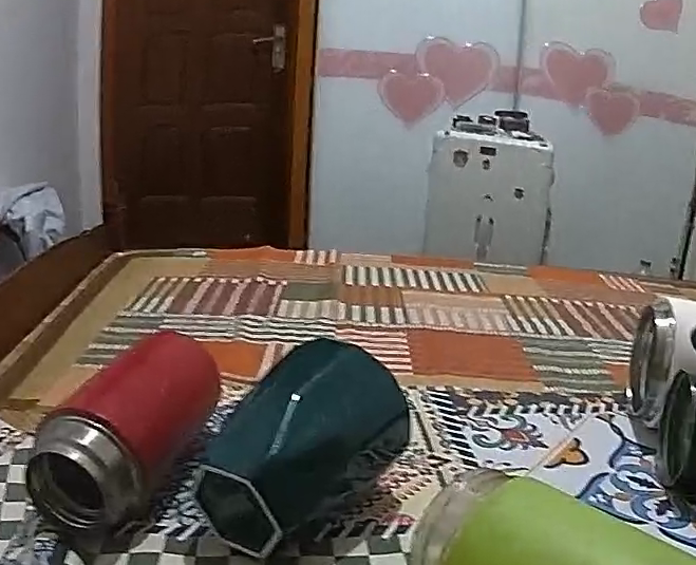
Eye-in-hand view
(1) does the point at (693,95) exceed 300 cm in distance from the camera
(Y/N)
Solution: N
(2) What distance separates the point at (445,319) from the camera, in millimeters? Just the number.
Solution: 1066
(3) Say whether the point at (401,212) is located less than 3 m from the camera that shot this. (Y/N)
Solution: Y
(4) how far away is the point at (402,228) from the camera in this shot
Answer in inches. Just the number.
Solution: 88.7
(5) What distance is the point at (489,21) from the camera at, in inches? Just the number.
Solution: 80.8
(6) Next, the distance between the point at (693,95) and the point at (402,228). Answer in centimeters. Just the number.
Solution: 121.3
